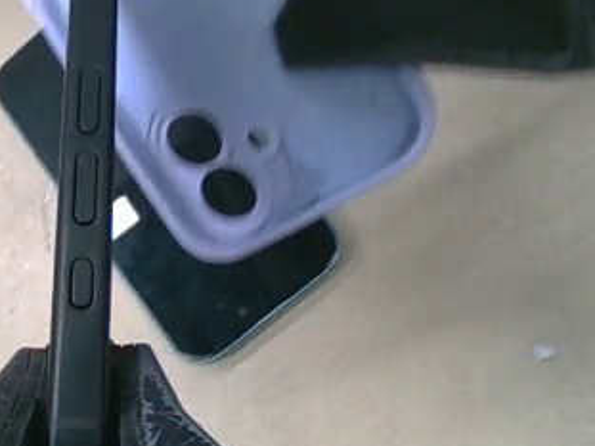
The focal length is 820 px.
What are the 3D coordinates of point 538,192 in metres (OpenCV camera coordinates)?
(0.076, -0.010, 0.287)

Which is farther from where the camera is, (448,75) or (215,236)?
(448,75)

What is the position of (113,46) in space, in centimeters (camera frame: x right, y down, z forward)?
(-2.8, -2.6, 12.1)

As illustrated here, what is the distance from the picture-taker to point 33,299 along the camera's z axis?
308 millimetres

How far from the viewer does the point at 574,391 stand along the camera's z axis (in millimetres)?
278

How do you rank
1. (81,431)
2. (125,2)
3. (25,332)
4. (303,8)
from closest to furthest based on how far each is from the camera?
(81,431)
(303,8)
(125,2)
(25,332)

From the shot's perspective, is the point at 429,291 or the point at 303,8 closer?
the point at 303,8

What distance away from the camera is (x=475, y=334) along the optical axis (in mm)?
284

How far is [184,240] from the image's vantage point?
0.22 meters

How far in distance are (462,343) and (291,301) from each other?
0.06 metres

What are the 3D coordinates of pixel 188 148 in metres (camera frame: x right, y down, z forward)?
(-0.030, -0.020, 0.220)

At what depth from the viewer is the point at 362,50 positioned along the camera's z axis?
0.611 feet

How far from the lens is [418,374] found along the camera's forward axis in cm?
28.5

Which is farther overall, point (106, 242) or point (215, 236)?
point (215, 236)

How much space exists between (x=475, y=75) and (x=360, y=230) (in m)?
0.07

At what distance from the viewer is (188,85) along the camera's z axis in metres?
0.22

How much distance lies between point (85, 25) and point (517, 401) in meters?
0.21

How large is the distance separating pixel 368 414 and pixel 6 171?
0.17m

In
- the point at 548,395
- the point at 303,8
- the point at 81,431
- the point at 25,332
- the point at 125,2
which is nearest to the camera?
the point at 81,431

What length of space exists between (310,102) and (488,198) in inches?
3.69

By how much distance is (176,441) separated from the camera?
0.10 m

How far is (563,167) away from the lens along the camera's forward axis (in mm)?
287

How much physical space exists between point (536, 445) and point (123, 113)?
16.7 centimetres
